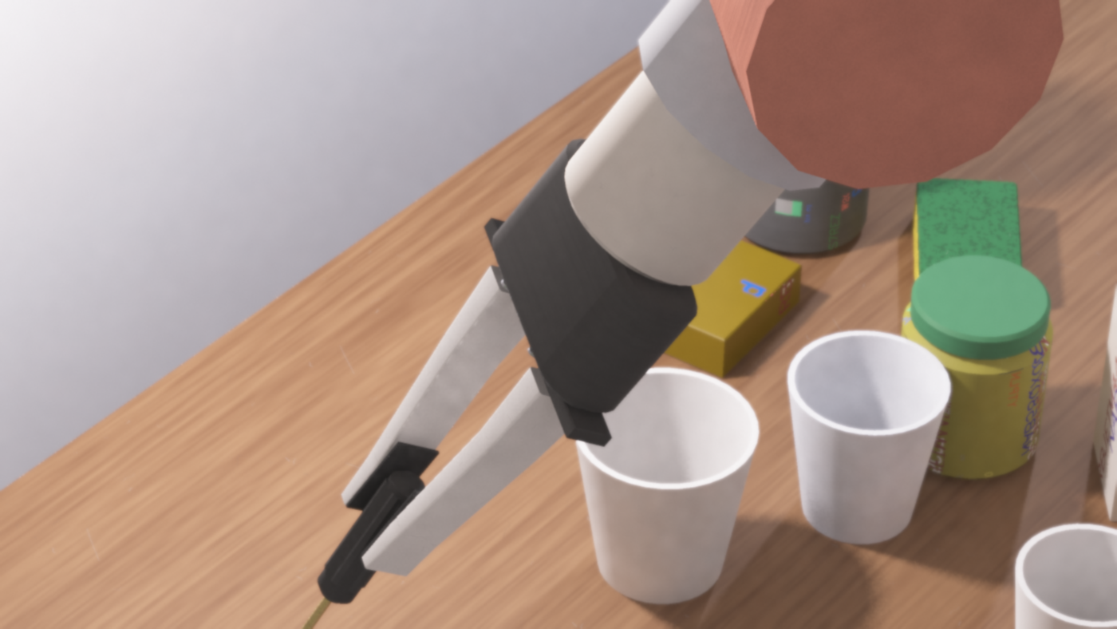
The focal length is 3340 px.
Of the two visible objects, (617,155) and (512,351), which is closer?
(617,155)

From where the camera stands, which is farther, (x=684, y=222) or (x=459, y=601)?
(x=459, y=601)

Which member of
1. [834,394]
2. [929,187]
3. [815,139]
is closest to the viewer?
[815,139]

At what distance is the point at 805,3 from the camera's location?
105.6 centimetres

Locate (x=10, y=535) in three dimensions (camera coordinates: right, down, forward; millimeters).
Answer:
(-275, 111, 1673)

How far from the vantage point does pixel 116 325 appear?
196.0 centimetres

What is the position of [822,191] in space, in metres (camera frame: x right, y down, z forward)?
(0.145, -0.068, 1.829)

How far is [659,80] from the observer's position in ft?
3.70

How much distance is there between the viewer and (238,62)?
1949 millimetres

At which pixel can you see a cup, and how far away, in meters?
(669, 521), 1.594 meters

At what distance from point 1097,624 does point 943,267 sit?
27.0cm

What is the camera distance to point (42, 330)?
1.91m

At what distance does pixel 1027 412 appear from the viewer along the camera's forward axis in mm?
1693

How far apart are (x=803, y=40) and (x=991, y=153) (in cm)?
89.3

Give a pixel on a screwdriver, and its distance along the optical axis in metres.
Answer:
[349, 555], 1.272 metres

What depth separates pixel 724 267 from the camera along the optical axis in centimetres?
180.9

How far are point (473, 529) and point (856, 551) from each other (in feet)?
0.63

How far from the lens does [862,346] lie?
1.68 m

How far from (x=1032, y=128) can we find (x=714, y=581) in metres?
0.44
